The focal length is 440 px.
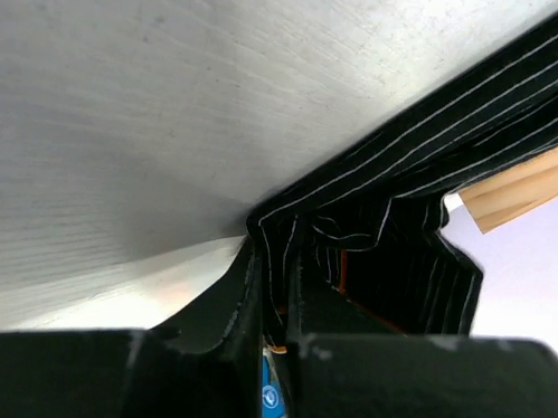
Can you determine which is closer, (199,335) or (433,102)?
(199,335)

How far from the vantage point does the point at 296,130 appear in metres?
0.089

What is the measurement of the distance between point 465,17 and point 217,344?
0.232 ft

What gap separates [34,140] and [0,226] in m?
0.024

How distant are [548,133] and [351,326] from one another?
8.1cm

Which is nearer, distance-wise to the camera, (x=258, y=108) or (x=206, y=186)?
(x=258, y=108)

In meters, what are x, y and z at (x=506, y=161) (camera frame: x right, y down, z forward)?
(0.064, -0.013, 0.120)

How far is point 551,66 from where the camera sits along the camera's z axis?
0.102 meters

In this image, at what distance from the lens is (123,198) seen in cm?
8.1

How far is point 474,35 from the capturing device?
8.7 centimetres

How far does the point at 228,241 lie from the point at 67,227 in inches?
2.89

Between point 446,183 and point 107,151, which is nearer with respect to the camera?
point 107,151

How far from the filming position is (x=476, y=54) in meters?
0.098

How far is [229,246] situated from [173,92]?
10.7 centimetres

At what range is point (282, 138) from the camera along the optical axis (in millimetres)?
90

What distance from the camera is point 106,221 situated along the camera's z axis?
0.289 ft

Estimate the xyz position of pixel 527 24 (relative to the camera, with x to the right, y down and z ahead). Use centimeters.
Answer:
(5.6, -4.2, 9.5)

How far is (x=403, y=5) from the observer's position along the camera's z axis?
6.3 cm

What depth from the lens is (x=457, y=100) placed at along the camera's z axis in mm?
108

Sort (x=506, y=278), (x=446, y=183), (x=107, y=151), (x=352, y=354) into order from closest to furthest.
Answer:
(x=352, y=354), (x=107, y=151), (x=446, y=183), (x=506, y=278)

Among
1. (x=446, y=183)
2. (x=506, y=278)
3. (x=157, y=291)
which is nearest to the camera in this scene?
(x=446, y=183)

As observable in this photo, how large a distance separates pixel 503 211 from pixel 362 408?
417 mm

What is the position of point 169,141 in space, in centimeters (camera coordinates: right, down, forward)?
(-1.7, -1.1, 6.9)
